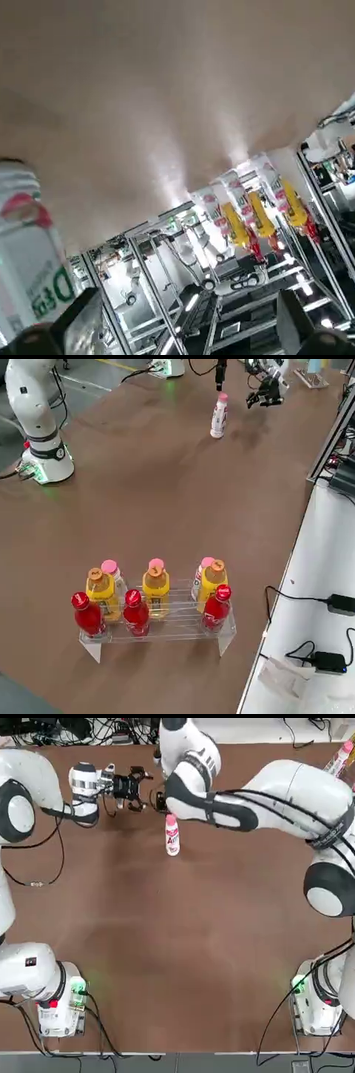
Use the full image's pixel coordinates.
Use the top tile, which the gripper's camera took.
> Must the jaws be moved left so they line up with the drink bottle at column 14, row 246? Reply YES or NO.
YES
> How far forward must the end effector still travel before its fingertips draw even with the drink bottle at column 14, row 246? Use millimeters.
69
